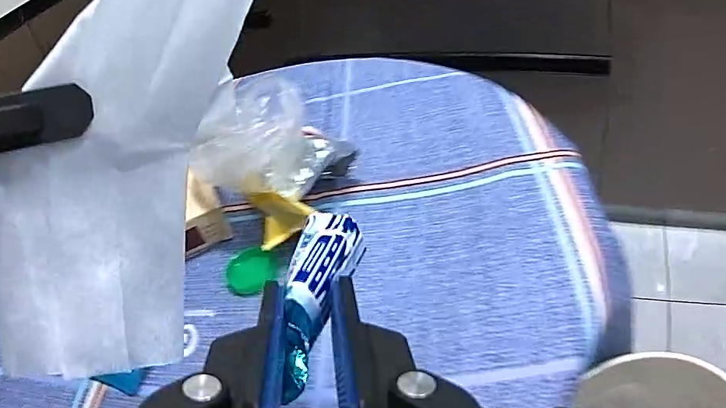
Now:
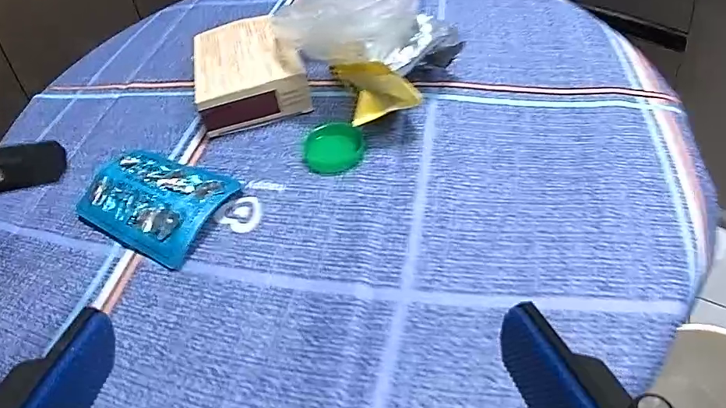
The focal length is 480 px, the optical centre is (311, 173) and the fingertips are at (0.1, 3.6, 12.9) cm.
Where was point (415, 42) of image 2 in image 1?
[309, 163]
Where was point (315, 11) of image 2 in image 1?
[216, 155]
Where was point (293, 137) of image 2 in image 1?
[218, 264]
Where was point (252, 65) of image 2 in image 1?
[177, 204]
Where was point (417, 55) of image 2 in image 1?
[314, 174]
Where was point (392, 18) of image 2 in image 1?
[283, 148]
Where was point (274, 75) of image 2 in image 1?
[194, 212]
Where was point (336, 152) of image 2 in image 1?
[253, 275]
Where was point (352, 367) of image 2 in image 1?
out of view
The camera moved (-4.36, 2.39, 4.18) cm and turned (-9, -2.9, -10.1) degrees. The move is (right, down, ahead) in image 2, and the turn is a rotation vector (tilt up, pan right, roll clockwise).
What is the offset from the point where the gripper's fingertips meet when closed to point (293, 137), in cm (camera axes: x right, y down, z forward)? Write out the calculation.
Same point in image 1: (218, 264)
Lens distortion: small
With the camera's turn undone = (218, 264) rotated by (9, 2.9, 10.1) degrees = (236, 172)
Shift in x = 236 - 293 = -57 px
Pixels from centre = 236 - 311 = -75 px
Depth = (focal length · move right - pixels from centre · move ahead) / shift = (480 · (-4.36) - (-75) · 4.18) / (-57) = (-2092.8 - (-313.5)) / (-57) = -1779.3 / (-57) = 31.2 cm
Right of the camera = (x - centre x) · depth / focal length = (293 - 311) · 31.2 / 480 = -1.2 cm
Down from the camera = (y - centre y) · depth / focal length = (137 - 173) · 31.2 / 480 = -2.3 cm
Offset = (right, down, depth) - fingertips = (-1.2, -2.3, 31.2) - (0.1, 3.6, 12.9) = (-1.3, -5.9, 18.3) cm
Would the fingertips close on that exact spot? no
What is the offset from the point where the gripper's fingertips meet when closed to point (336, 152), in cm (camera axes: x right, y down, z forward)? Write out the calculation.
Same point in image 1: (253, 275)
Lens distortion: small
With the camera's turn undone = (253, 275) rotated by (9, 2.9, 10.1) degrees = (268, 189)
Shift in x = 268 - 336 = -68 px
Pixels from centre = 268 - 311 = -43 px
Depth = (focal length · move right - pixels from centre · move ahead) / shift = (480 · (-4.36) - (-43) · 4.18) / (-68) = (-2092.8 - (-179.74)) / (-68) = -1913.06 / (-68) = 28.1 cm
Right of the camera = (x - centre x) · depth / focal length = (336 - 311) · 28.1 / 480 = 1.5 cm
Down from the camera = (y - centre y) · depth / focal length = (152 - 173) · 28.1 / 480 = -1.2 cm
Offset = (right, down, depth) - fingertips = (1.5, -1.2, 28.1) - (0.1, 3.6, 12.9) = (1.4, -4.8, 15.2) cm
Would the fingertips close on that exact spot? no
